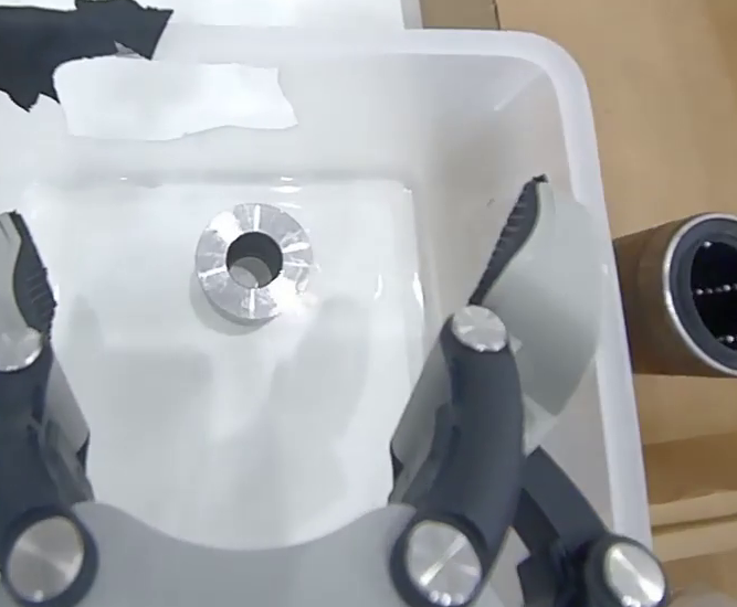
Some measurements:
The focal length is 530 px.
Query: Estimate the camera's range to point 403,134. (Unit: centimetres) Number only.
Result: 19.1
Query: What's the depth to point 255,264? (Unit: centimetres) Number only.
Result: 17.7
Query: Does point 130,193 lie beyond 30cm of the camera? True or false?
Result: False
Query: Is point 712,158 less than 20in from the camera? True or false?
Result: True
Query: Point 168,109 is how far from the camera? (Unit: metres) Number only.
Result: 0.153
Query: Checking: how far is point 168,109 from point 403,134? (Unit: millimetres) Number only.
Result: 85
